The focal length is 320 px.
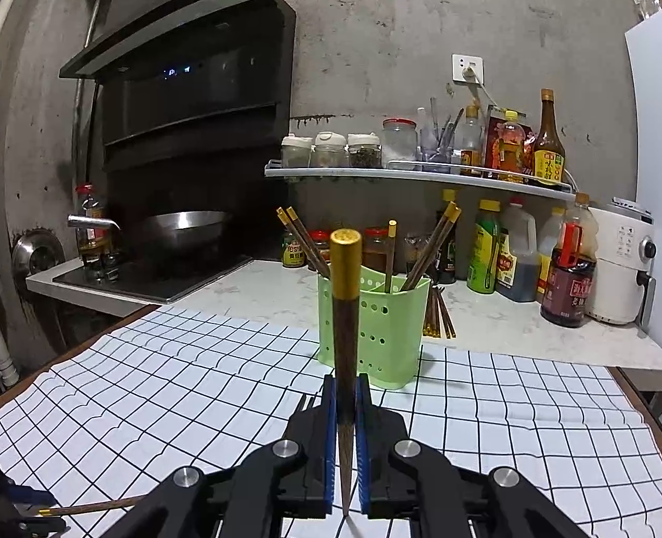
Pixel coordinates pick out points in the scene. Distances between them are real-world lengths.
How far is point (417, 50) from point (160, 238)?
2.895ft

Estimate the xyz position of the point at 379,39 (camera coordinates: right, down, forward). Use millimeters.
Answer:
(130, -681, 758)

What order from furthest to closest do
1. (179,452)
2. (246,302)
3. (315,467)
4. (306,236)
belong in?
1. (246,302)
2. (306,236)
3. (179,452)
4. (315,467)

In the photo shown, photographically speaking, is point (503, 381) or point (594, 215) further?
point (594, 215)

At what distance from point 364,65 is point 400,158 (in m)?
0.331

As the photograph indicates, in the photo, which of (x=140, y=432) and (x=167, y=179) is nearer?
(x=140, y=432)

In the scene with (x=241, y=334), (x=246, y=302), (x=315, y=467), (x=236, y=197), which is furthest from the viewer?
(x=236, y=197)

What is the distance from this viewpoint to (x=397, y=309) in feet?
1.197

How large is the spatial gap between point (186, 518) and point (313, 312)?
1.956ft

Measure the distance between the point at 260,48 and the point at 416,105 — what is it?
495 millimetres

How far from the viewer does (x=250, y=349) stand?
18.76 inches

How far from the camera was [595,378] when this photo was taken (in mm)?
368

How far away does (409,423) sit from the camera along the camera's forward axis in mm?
320

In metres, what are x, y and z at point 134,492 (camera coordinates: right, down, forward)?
(-0.189, 0.200, 0.202)

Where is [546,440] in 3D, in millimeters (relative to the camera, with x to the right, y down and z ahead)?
(247, 188, 266)

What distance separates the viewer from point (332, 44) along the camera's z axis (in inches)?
31.50

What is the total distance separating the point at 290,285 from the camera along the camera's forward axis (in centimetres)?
80.4

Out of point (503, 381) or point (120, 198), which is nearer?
point (503, 381)

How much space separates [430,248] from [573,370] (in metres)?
0.357

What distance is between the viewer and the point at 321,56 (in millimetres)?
821

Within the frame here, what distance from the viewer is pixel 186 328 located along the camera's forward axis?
547mm

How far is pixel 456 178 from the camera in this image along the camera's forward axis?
26.89 inches

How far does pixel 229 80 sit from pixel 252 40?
0.148 metres
